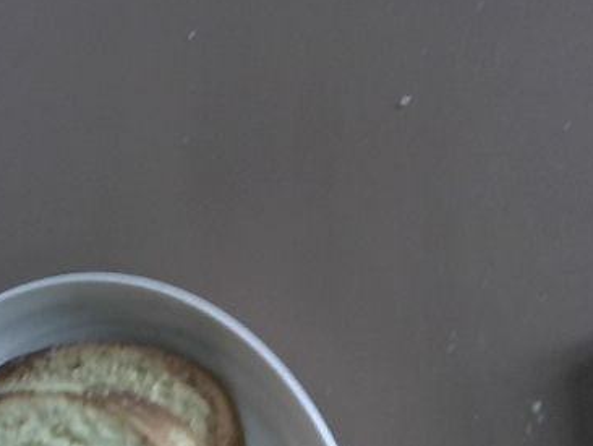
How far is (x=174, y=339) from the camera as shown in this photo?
24.2 cm

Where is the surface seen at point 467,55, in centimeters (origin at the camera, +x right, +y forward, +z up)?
(5.6, 25.0, 5.5)

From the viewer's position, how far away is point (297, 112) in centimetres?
26.6

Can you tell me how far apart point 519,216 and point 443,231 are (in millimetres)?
23

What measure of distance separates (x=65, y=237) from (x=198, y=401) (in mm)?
97

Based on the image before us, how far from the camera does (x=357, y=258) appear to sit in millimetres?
245

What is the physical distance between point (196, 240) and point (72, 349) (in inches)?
2.23

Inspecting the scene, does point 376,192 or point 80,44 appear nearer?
point 376,192

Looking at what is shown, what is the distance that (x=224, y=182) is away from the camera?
0.27 meters

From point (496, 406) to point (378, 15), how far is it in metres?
0.14

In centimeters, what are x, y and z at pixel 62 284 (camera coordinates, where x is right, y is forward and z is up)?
(-7.8, 24.7, -2.1)

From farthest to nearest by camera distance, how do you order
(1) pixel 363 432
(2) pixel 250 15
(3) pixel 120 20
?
(3) pixel 120 20 > (2) pixel 250 15 > (1) pixel 363 432

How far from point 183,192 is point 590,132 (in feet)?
0.45

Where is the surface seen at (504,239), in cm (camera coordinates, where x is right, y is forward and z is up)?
(6.3, 23.1, -0.5)

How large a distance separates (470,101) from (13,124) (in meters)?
0.19

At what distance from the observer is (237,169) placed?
0.27 meters

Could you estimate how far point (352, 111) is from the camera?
259mm

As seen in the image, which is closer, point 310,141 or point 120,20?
point 310,141

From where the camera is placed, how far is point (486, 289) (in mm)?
229

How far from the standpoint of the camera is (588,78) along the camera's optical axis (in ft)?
0.77

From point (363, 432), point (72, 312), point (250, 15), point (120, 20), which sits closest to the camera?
point (363, 432)

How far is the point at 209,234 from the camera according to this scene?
0.871 feet

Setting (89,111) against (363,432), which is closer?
(363,432)
